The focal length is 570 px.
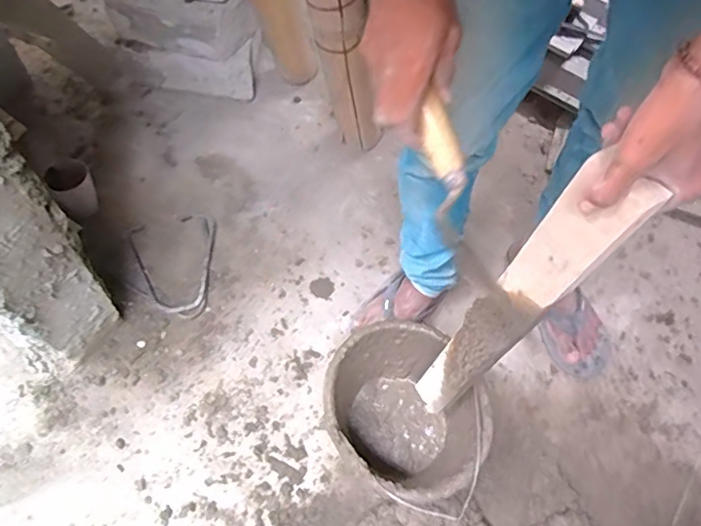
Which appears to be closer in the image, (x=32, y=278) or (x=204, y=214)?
(x=32, y=278)

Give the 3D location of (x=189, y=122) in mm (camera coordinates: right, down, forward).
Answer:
(-327, -285, 1153)

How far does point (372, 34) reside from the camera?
1.607 ft

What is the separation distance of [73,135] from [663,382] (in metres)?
1.18

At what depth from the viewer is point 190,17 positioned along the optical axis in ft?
3.41

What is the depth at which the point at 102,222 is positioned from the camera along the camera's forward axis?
40.05 inches

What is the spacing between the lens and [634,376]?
98.8cm

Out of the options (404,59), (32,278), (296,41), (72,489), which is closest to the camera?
(404,59)

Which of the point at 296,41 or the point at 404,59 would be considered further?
the point at 296,41

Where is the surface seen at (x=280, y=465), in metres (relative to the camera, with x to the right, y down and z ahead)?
(-0.110, 0.316, 0.887)

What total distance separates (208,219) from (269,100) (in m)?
0.31

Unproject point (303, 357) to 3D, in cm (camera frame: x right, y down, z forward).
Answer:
(-8.0, 16.1, 96.7)

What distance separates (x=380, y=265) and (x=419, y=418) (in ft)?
0.94

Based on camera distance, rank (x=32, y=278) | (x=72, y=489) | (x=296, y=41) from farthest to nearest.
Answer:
(x=296, y=41)
(x=72, y=489)
(x=32, y=278)

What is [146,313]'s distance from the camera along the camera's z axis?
96.1 centimetres

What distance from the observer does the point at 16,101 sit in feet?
3.72

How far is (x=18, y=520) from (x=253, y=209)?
622 millimetres

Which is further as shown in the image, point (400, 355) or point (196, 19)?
point (196, 19)

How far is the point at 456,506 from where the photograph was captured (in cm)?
80.4

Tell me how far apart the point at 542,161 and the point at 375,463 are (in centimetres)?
70.2

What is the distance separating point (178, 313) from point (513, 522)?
0.63m

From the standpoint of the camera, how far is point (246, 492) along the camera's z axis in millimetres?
866

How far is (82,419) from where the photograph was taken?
0.89 m
